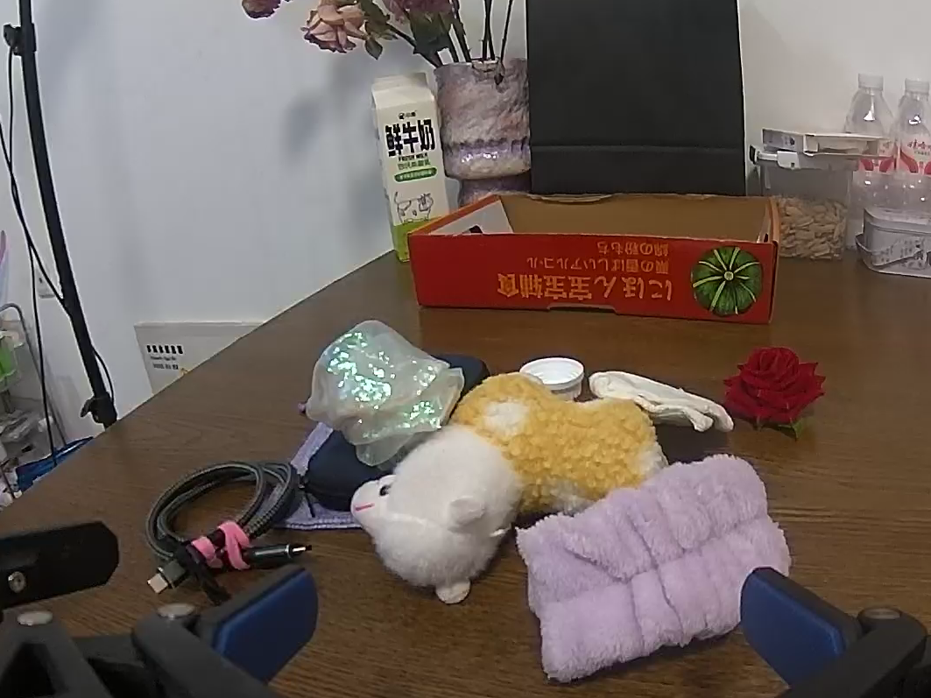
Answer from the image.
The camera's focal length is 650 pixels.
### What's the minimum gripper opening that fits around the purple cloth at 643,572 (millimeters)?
I'd estimate 55mm.

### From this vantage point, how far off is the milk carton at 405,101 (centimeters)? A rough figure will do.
Depth: 69cm.

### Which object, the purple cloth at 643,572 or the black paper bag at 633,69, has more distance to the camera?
I think the black paper bag.

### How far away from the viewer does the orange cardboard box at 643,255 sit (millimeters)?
Maybe 500mm.

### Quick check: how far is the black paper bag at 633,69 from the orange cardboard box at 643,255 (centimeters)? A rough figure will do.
I get 29cm.

